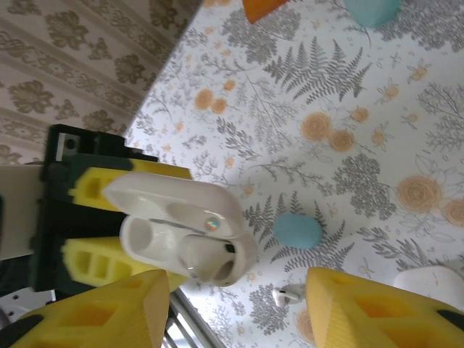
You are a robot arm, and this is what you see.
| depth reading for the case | 11 centimeters. |
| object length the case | 6 centimeters. |
